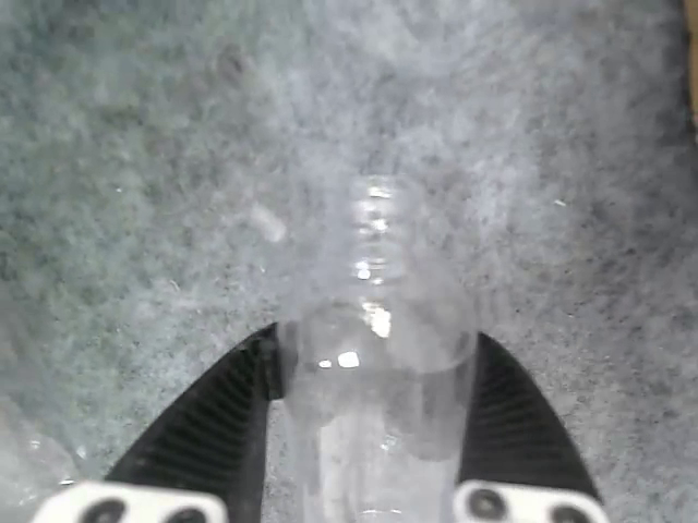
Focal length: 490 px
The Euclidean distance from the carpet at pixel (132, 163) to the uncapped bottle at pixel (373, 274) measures 6.1 centimeters.
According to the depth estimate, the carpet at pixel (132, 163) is 11.3 centimeters from the camera.
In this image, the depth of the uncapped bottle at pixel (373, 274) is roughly 11.4 centimeters.
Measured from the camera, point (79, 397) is 14.1 centimeters away.
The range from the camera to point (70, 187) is 11.5 centimeters.
